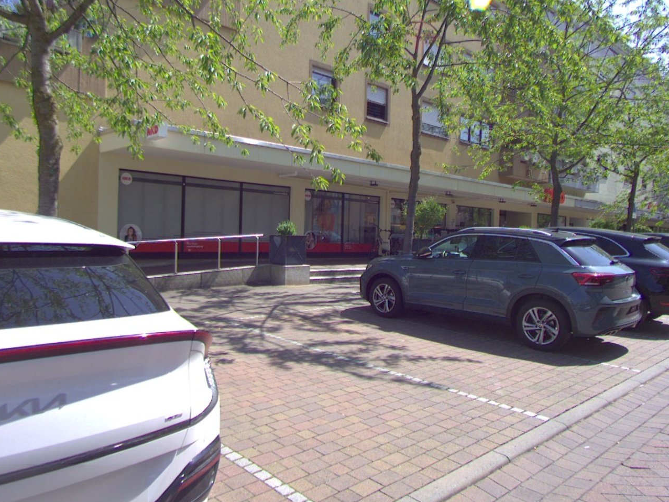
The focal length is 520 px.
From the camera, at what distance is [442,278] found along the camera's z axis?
8082 millimetres

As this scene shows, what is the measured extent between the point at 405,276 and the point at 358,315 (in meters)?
1.00

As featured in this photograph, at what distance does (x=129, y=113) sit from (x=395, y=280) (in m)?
4.83

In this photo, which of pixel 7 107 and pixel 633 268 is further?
pixel 7 107

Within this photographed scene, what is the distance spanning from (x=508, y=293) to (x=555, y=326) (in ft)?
2.35

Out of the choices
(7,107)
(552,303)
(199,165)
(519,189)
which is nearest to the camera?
(552,303)

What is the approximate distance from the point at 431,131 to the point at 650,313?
1426cm

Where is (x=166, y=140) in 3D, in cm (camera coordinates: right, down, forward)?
(-376, -237, 1129)

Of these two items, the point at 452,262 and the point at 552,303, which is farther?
the point at 452,262

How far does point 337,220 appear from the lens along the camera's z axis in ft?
63.3

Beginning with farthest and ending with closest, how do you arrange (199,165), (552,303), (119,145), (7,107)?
(199,165) → (119,145) → (7,107) → (552,303)

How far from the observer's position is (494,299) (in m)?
7.55

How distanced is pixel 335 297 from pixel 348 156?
8.83 meters

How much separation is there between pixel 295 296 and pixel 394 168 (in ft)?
25.5

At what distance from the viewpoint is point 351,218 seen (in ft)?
65.1

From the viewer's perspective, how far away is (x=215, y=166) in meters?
14.6

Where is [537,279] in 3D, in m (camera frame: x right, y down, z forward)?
(2.66, 0.36, 7.14)

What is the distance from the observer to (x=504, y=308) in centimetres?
746

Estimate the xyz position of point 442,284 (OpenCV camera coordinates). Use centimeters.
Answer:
(164, 50, 814)

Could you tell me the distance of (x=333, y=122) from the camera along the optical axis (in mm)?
6596

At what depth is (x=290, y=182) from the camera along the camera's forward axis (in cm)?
1663

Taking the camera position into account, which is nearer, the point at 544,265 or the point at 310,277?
the point at 544,265

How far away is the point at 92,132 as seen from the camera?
10110mm
